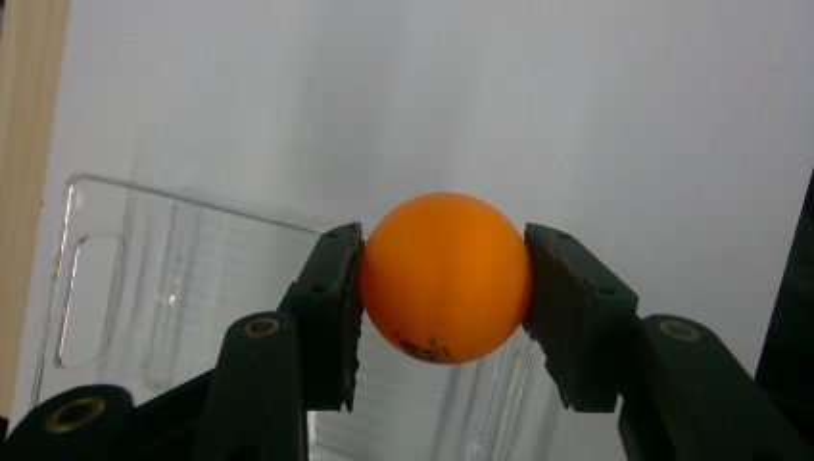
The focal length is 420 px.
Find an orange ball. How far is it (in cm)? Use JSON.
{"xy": [444, 277], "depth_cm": 7.6}
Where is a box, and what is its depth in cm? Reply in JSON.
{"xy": [144, 289], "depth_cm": 32.0}
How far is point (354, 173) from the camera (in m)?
0.278
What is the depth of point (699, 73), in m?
0.231
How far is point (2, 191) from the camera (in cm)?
36.6
